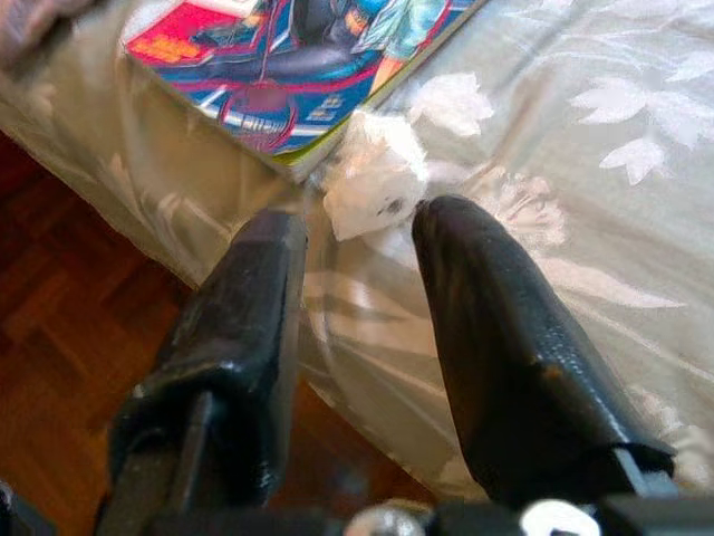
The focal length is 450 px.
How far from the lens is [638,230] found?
0.208 metres

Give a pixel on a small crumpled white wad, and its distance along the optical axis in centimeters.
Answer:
(374,184), 19.2 centimeters

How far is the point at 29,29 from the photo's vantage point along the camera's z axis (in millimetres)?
288

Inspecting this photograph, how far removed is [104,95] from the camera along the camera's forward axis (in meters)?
0.280

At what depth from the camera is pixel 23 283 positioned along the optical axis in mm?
756

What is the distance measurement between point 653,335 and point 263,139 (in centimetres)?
20.2

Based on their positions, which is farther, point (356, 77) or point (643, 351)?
point (356, 77)

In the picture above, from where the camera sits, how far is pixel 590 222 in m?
0.212

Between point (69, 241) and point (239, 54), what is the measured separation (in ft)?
2.205

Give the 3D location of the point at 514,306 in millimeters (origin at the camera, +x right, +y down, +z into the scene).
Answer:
(22, 6, 63)

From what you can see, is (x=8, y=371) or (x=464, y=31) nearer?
(x=464, y=31)

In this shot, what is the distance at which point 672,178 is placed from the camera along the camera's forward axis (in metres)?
0.218

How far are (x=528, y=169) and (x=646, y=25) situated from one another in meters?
0.124

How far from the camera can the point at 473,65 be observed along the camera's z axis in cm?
25.2

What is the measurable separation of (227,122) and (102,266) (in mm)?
630

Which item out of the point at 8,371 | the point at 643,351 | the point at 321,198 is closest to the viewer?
the point at 643,351

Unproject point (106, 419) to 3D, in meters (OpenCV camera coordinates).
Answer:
(-0.368, 0.231, 0.662)

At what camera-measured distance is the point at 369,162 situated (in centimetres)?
18.9
